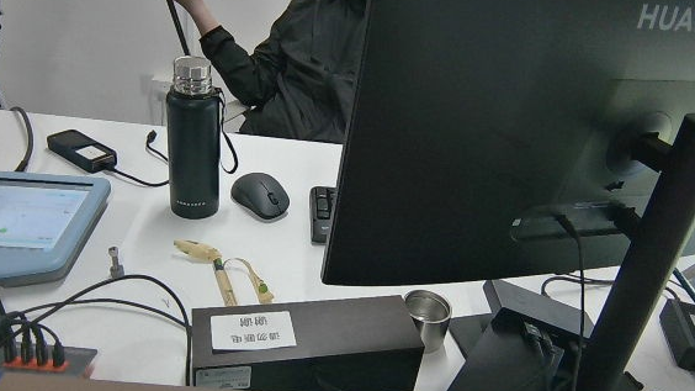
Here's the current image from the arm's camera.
Q1. To get the black bottle at (191, 98) sharp after focusing on the monitor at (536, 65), would the focus have to move farther out?
A1. yes

Q2. Does nudging the monitor on its left side, as the camera sees it, move it farther or closer, relative to the black bottle at (191, 98)?
A2. farther

Q3. After a horizontal mirror of the image, is the monitor found to the left or right of the black bottle at (191, 98)?
A3. left

Q4. Moving straight at a fixed speed, which of the monitor or the black bottle at (191, 98) would take the camera more seconds to touch?
A4. the black bottle

